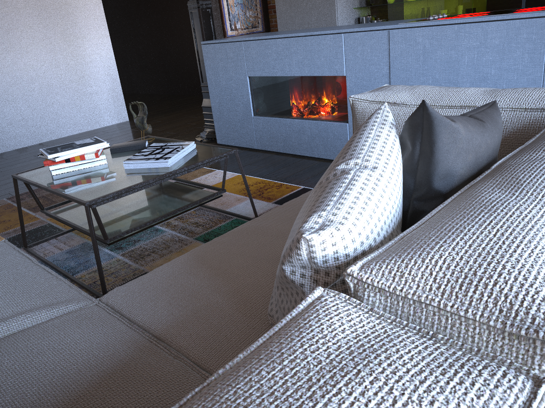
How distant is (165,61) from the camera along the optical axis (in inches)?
288

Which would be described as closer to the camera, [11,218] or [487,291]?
[487,291]

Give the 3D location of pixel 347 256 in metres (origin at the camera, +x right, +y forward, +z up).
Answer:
(0.10, 0.66, -0.07)

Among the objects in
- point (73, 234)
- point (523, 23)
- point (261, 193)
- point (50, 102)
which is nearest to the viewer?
point (523, 23)

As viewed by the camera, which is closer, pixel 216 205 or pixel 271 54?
pixel 216 205

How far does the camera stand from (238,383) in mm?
427

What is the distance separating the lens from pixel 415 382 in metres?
0.40

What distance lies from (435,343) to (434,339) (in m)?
0.01

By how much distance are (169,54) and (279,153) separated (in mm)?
4423

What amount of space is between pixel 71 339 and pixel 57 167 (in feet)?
4.48

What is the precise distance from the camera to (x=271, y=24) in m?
7.05

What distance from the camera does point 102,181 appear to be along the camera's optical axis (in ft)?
6.40

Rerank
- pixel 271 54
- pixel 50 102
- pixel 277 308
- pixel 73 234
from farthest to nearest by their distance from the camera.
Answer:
1. pixel 50 102
2. pixel 271 54
3. pixel 73 234
4. pixel 277 308

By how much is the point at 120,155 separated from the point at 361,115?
4.05 feet

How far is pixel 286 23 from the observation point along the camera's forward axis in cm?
597

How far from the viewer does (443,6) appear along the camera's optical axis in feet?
16.1

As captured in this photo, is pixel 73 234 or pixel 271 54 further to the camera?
pixel 271 54

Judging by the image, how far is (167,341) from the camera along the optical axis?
0.97 m

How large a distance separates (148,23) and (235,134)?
4.43 m

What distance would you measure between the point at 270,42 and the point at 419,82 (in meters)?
1.13

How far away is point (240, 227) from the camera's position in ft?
4.71

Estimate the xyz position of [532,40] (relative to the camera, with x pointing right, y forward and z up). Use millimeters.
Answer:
(1183, 2147, 758)

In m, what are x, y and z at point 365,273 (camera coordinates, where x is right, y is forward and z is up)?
(0.12, 0.59, -0.08)
